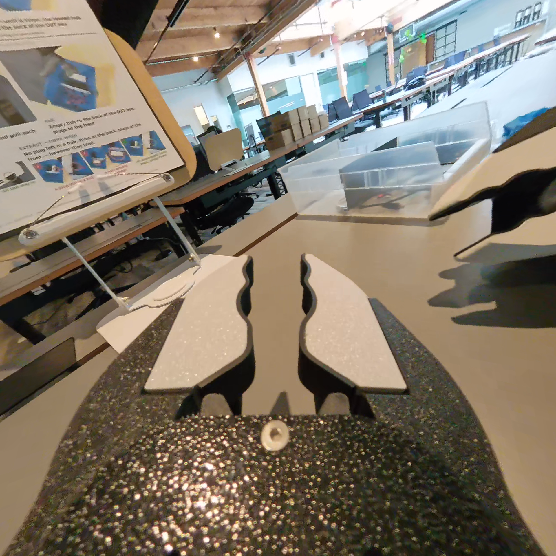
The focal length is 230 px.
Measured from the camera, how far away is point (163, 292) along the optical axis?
38.7 centimetres

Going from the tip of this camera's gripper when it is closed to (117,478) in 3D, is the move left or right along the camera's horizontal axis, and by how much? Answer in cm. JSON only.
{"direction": "left", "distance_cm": 2.9}

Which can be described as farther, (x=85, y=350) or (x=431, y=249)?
(x=85, y=350)

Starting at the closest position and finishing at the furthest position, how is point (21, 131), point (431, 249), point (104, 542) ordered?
point (104, 542) < point (431, 249) < point (21, 131)

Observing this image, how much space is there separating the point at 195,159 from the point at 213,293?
16.24 inches

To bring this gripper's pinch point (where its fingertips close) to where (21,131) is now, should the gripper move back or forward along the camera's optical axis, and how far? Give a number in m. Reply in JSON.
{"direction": "forward", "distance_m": 0.156}

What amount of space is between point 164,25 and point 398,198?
6.780 metres

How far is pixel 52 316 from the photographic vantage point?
271.1 cm

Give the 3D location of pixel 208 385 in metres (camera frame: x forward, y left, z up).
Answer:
(0.063, 0.019, -0.029)

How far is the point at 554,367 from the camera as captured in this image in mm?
144

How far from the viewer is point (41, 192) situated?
30.9cm

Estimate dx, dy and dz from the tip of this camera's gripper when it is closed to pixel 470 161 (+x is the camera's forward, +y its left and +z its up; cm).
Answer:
(18.9, -27.4, 15.5)

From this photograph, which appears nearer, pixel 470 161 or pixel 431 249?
pixel 431 249

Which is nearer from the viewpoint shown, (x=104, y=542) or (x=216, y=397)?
(x=104, y=542)

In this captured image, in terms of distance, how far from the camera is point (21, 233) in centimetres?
28.7

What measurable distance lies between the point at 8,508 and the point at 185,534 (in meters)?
0.276

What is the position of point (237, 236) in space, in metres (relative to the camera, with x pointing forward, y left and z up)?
(0.536, 0.093, 0.096)

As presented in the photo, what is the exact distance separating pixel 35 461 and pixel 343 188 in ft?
1.613

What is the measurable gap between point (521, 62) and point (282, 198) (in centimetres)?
228.7

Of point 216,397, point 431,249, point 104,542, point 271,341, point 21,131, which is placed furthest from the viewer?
point 21,131

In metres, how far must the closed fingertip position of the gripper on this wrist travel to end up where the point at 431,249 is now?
0.225

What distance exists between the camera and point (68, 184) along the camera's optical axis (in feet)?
1.063

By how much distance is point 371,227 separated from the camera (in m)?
0.364

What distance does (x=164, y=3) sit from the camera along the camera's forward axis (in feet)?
13.466

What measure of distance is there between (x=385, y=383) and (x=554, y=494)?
0.126 meters

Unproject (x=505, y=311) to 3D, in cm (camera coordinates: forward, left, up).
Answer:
(18.3, -17.9, -2.6)

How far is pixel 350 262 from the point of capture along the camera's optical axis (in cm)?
30.5
